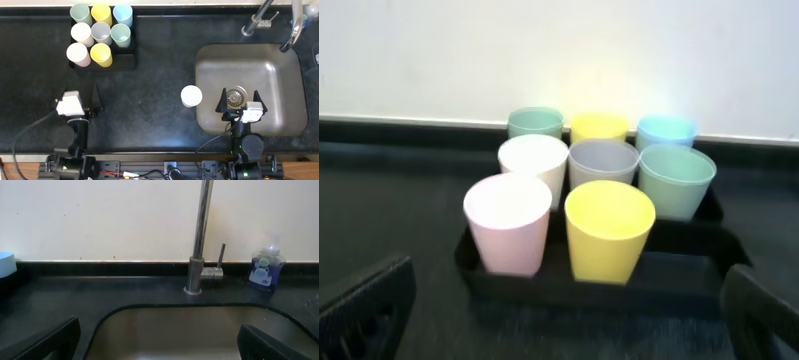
Check whether the end effector's approach axis comes within 5 cm of the faucet located at [199, 239]. Return a boolean.
Answer: false
Left or right of the claw is the soap bottle located at [267, 270]? Reply in plain English.
Answer: Pretty sure it's right.
Is the gripper going to be short of the soap bottle located at [267, 270] even after moving 69 cm in the direction it points? Return a boolean.
Answer: false
